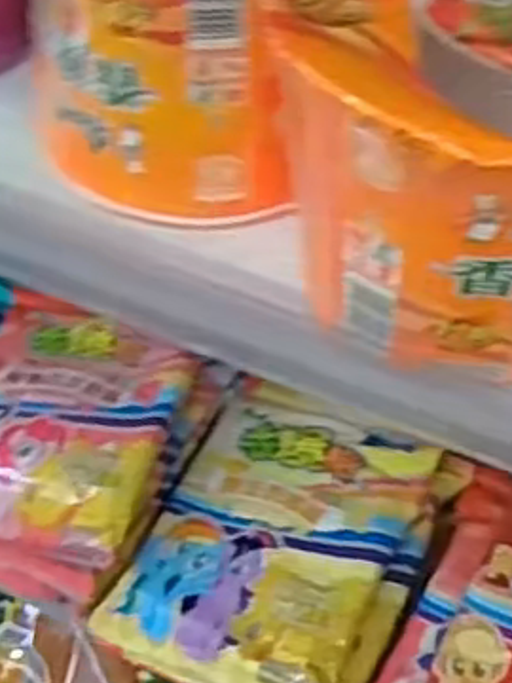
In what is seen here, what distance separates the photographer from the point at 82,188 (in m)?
0.407

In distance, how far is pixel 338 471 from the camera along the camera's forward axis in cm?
58.0

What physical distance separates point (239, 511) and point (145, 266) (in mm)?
202

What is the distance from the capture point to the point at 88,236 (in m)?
0.414

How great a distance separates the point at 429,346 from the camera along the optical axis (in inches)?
13.45

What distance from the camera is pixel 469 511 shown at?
57.4 cm

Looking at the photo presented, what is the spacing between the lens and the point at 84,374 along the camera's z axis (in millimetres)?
595

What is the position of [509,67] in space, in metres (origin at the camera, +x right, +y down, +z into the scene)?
(0.061, -0.066, 0.293)

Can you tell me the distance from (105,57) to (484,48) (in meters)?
0.128

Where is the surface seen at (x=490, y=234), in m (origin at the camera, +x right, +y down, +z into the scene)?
(0.059, -0.027, 0.299)

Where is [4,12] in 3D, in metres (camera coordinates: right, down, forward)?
(-0.095, -0.124, 0.442)

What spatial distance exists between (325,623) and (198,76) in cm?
27.2

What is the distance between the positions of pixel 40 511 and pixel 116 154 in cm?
20.7

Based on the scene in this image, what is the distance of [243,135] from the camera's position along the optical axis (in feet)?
1.254

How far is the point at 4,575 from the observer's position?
579 mm

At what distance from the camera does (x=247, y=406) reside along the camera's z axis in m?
0.627

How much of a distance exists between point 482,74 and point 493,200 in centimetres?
3.0
